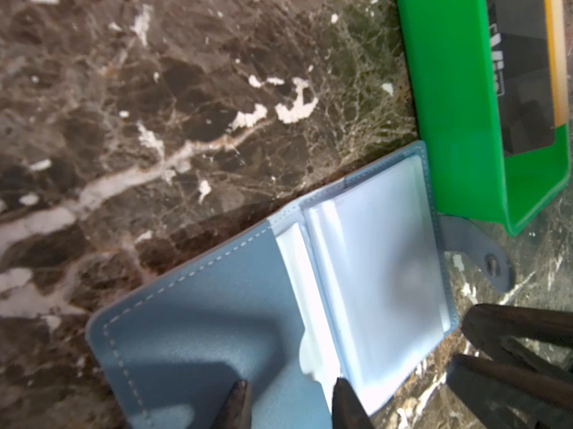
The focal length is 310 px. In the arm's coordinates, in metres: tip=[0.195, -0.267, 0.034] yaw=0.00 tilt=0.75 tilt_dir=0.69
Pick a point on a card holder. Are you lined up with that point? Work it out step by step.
Card holder: at (317, 299)
Going straight down, the gripper lands at: (254, 372)
Gap right in the image ≈ 0.029 m
Gap up in the image ≈ 0.020 m
Image right, in the arm's axes = (cos(yaw), sin(yaw)) = (cos(0.00), sin(0.00)) = (1.000, 0.000)
Image up, in the arm's axes = (-sin(yaw), cos(yaw)) = (0.000, 1.000)
Move = gap right × image right + gap up × image up = 0.029 × (1.000, 0.000) + 0.020 × (0.000, 1.000) = (0.029, 0.020) m
Target = tip + move = (0.195, -0.267) + (0.029, 0.020) = (0.224, -0.247) m
Distance to move = √(0.029² + 0.020²) = 0.035 m
Lined up (within 0.02 m)? 0.035 ≥ 0.02, so no
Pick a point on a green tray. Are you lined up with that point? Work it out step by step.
Green tray: at (489, 186)
Going straight down, the gripper lands at: (254, 372)
Gap right in the image ≈ 0.100 m
Gap up in the image ≈ 0.063 m
Image right, in the arm's axes = (cos(yaw), sin(yaw)) = (cos(0.00), sin(0.00)) = (1.000, 0.000)
Image up, in the arm's axes = (-sin(yaw), cos(yaw)) = (0.000, 1.000)
Move = gap right × image right + gap up × image up = 0.100 × (1.000, 0.000) + 0.063 × (0.000, 1.000) = (0.100, 0.063) m
Target = tip + move = (0.195, -0.267) + (0.100, 0.063) = (0.295, -0.204) m
Distance to move = √(0.100² + 0.063²) = 0.118 m
Lined up (within 0.02 m)? 0.118 ≥ 0.02, so no
